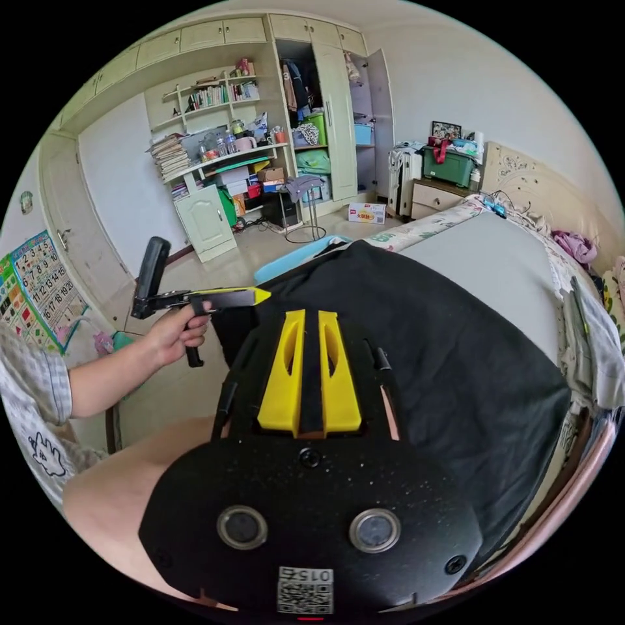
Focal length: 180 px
The depth of pixel (196, 243) is 1.74 metres.
Comparing how far pixel (259, 230) and pixel (450, 275) are from the camera, the farther is pixel (259, 230).
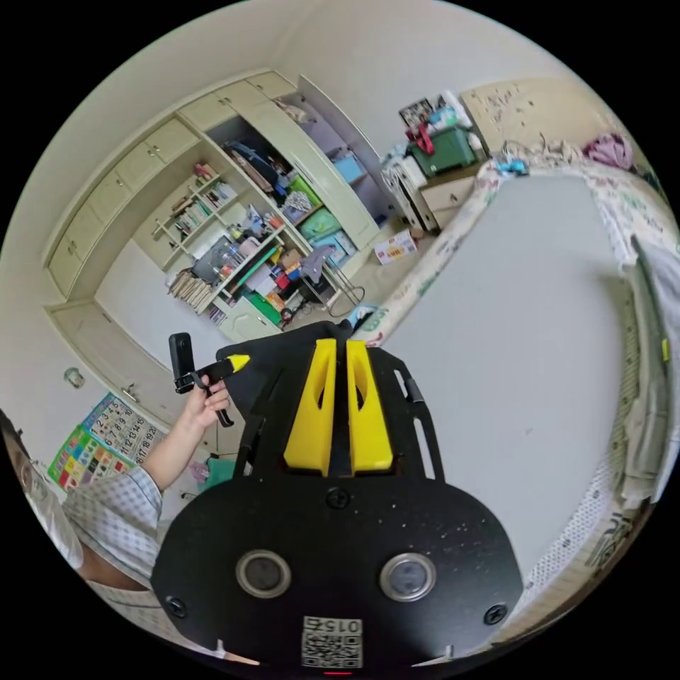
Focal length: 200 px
The depth of pixel (452, 278) is 0.52 metres.
Comparing how far pixel (437, 312) and pixel (341, 243) are from the camera, the farther is pixel (341, 243).
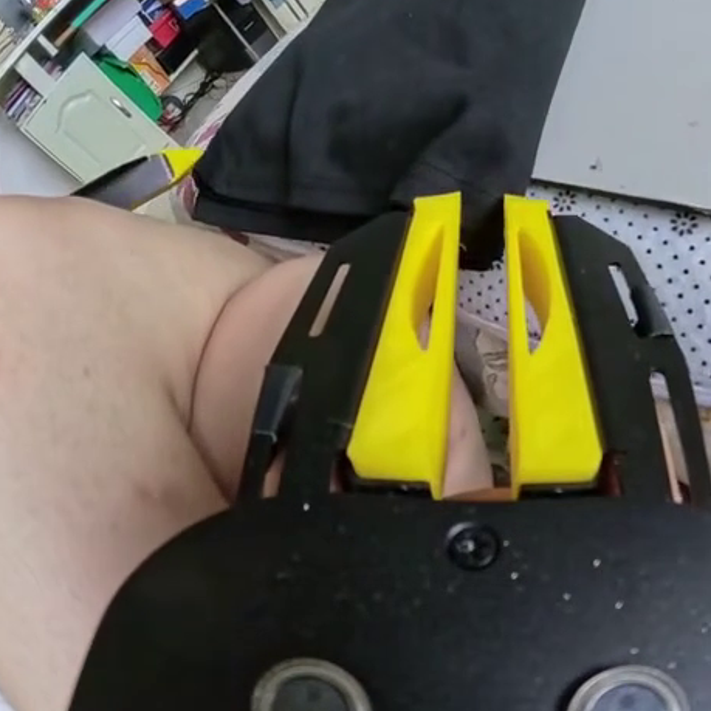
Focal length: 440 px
The depth of pixel (149, 133) is 2.04 metres.
Comparing how far pixel (524, 24) and pixel (278, 3) are from the camera, the farther is pixel (278, 3).
